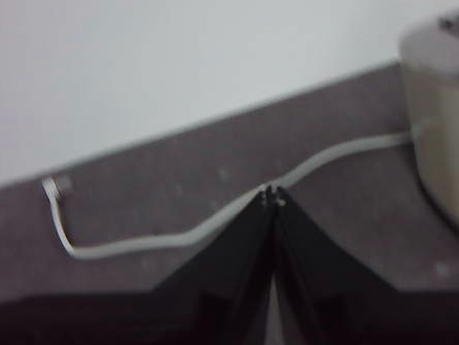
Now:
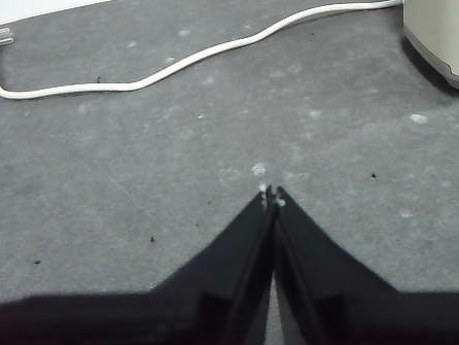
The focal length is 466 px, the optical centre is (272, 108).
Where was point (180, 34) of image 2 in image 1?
[220, 175]
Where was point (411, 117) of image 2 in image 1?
[435, 268]
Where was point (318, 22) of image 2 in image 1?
[342, 159]
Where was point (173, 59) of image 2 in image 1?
[217, 204]
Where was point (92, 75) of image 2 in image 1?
[148, 225]
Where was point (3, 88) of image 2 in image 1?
[71, 243]
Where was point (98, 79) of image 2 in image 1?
[154, 230]
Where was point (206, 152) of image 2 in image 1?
hidden
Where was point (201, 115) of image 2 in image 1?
hidden
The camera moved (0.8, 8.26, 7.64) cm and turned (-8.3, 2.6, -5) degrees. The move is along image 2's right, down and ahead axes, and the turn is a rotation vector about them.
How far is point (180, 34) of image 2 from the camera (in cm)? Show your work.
Match in image 1: (220, 175)
Lens distortion: small
With the camera's turn undone = (220, 175) rotated by (8.3, -2.6, 5) degrees = (196, 102)
Shift in y = 102 - 34 = 68 px
Pixels from centre = 102 - 108 = -6 px
Depth = (focal length × move down - pixels from centre × move ahead) / shift = (466 × 8.26 - (-6) × 7.64) / 68 = (3849.16 - (-45.84)) / 68 = 3895 / 68 = 57.3 cm
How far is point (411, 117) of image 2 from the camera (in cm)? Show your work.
Match in image 1: (435, 268)
Lens distortion: small
With the camera's turn undone = (435, 268) rotated by (8.3, -2.6, 5) degrees = (395, 206)
Shift in y = 206 - 117 = 89 px
Pixels from centre = 206 - 108 = 98 px
Depth = (focal length × move down - pixels from centre × move ahead) / shift = (466 × 8.26 - 98 × 7.64) / 89 = (3849.16 - 748.72) / 89 = 3100.44 / 89 = 34.8 cm
